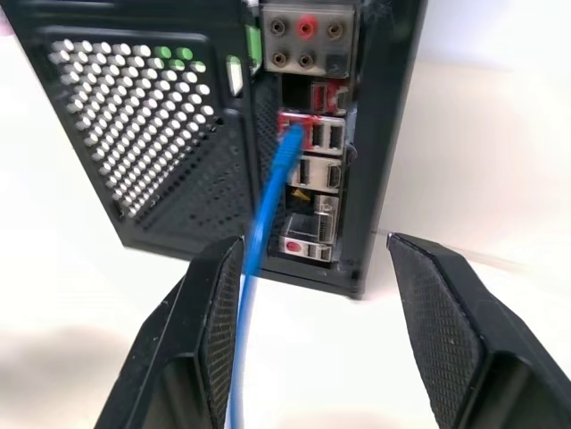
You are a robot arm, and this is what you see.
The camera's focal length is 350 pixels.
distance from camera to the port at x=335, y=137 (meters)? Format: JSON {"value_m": 0.168}
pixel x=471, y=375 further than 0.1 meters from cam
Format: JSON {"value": false}
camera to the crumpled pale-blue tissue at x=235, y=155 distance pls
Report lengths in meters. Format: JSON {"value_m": null}
